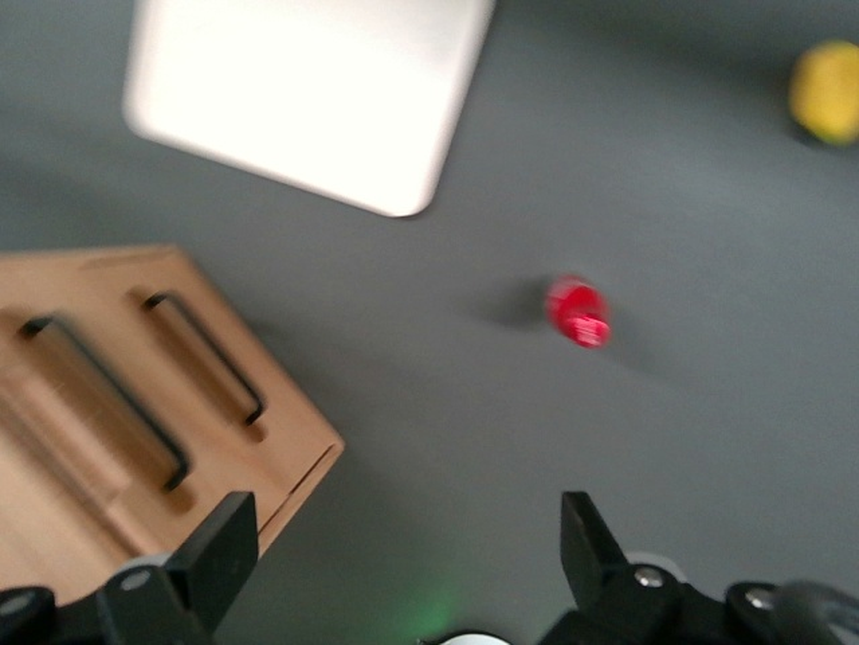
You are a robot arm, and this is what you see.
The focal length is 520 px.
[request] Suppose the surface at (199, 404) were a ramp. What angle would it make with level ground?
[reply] 84 degrees.
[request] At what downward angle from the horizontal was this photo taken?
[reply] 74 degrees.
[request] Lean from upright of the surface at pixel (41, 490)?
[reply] 37 degrees.
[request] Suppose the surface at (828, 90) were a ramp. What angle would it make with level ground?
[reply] 41 degrees.
